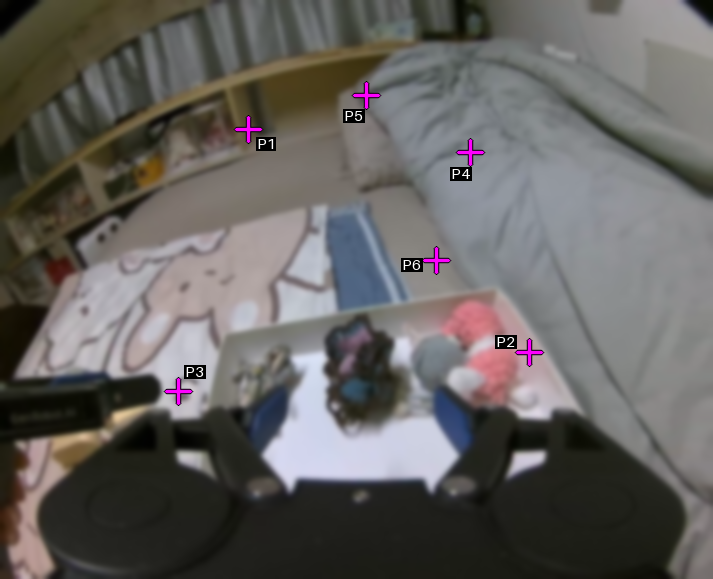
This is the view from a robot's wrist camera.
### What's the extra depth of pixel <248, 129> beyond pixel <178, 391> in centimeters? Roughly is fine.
68 centimeters.

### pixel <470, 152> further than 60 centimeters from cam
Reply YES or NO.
NO.

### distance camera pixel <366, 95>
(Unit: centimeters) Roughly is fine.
67 centimeters.

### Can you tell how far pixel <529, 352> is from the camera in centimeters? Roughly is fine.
30 centimeters.

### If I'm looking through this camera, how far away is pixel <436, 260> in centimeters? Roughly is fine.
49 centimeters.

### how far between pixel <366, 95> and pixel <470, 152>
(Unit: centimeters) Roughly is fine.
34 centimeters.

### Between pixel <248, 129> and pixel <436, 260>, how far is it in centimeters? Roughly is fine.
96 centimeters.

